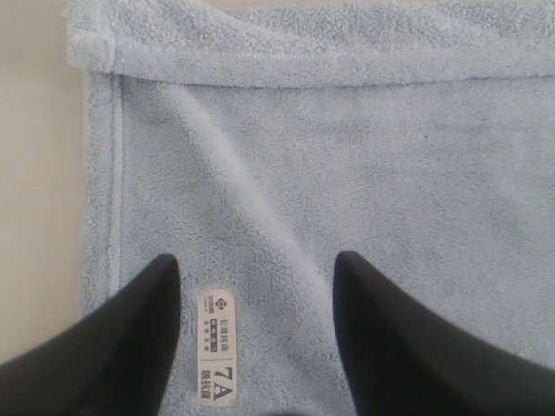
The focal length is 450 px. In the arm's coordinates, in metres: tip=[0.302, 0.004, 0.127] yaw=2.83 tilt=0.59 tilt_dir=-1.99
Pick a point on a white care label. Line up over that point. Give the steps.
White care label: pixel (217, 348)
Going straight down, the gripper lands at: (243, 297)
Offset right in the picture ≈ -0.014 m
Offset up in the picture ≈ -0.026 m
Picture right, in the arm's axes = (cos(yaw), sin(yaw)) = (cos(2.83), sin(2.83)) = (-0.952, 0.307)
Picture up, in the arm's axes = (-sin(yaw), cos(yaw)) = (-0.307, -0.952)
Move = offset right · picture right + offset up · picture up = -0.014 · (-0.952, 0.307) + (-0.026) · (-0.307, -0.952) = (0.021, 0.020) m
New position = tip + move = (0.302, 0.004) + (0.021, 0.020) = (0.323, 0.024) m
Length of the move = √(0.021² + 0.020²) = 0.029 m
Lined up before moving (within 0.02 m)? 0.029 ≥ 0.02, so no
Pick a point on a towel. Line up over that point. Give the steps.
Towel: pixel (352, 168)
Going straight down, the gripper lands at: (243, 297)
Offset right in the picture ≈ 0.063 m
Offset up in the picture ≈ 0.074 m
Picture right, in the arm's axes = (cos(yaw), sin(yaw)) = (cos(2.83), sin(2.83)) = (-0.952, 0.307)
Picture up, in the arm's axes = (-sin(yaw), cos(yaw)) = (-0.307, -0.952)
Move = offset right · picture right + offset up · picture up = 0.063 · (-0.952, 0.307) + 0.074 · (-0.307, -0.952) = (-0.083, -0.051) m
New position = tip + move = (0.302, 0.004) + (-0.083, -0.051) = (0.219, -0.047) m
Length of the move = √((-0.083)² + (-0.051)²) = 0.097 m
Lined up before moving (within 0.02 m)? 0.097 ≥ 0.02, so no
